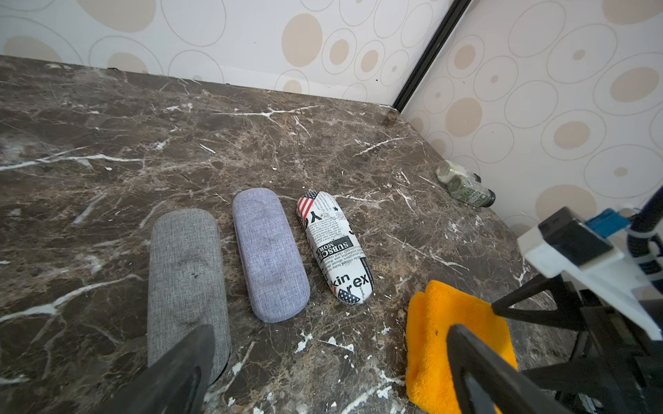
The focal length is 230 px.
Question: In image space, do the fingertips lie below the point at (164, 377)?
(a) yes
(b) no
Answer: b

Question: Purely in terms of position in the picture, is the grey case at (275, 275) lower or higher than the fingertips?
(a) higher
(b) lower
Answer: a

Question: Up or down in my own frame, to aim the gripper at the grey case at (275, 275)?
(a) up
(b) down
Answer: b

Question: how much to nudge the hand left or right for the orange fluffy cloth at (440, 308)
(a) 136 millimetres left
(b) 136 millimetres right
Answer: b

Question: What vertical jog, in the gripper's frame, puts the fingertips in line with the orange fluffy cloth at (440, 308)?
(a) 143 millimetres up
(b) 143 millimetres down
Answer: b

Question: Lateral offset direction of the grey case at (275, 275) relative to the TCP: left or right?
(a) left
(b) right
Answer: a

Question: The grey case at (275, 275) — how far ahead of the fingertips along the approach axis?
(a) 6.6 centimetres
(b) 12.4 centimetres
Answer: b

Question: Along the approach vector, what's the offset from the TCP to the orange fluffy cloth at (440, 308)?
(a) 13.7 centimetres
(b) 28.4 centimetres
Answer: a

